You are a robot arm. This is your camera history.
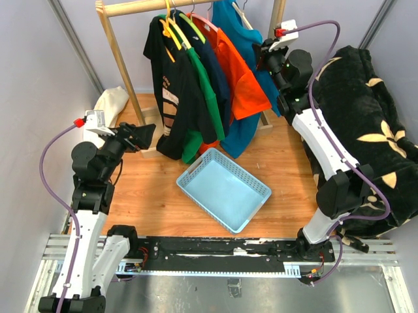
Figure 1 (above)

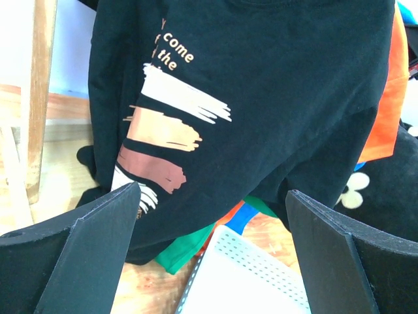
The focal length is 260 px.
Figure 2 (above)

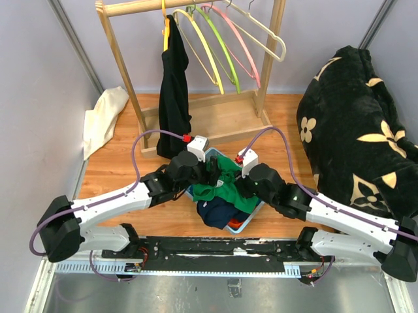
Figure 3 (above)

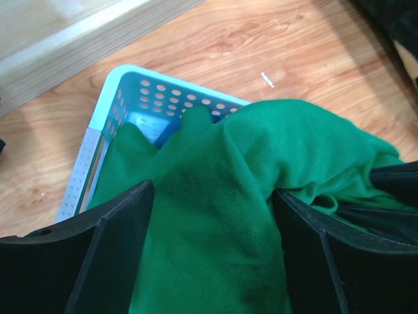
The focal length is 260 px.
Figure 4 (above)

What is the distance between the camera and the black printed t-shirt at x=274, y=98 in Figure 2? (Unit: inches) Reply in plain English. It's 9.7 inches away.
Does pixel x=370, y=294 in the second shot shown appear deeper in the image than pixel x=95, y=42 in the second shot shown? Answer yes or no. no
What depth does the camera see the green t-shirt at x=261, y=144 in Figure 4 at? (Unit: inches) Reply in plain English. 4.6 inches.
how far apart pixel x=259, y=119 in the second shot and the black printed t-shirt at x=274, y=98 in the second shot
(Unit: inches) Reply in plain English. Just about 1.0 inches.
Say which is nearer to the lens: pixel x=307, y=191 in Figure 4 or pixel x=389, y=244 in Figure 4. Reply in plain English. Pixel x=389, y=244 in Figure 4 is in front.
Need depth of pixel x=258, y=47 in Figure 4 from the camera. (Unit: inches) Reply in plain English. Looks like 14.3 inches.
